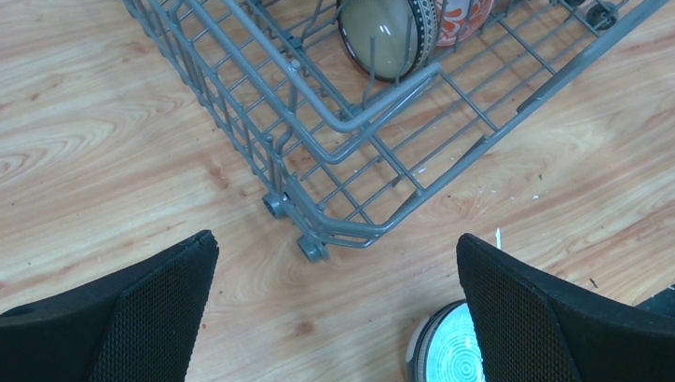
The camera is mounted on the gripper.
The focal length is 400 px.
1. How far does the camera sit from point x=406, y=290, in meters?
0.383 m
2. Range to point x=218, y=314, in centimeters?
36.0 cm
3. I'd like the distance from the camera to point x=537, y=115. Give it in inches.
18.2 in
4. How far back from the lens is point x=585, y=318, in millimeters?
73 mm
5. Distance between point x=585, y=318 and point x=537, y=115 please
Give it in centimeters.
44.6 cm
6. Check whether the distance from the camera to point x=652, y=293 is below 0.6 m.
Yes
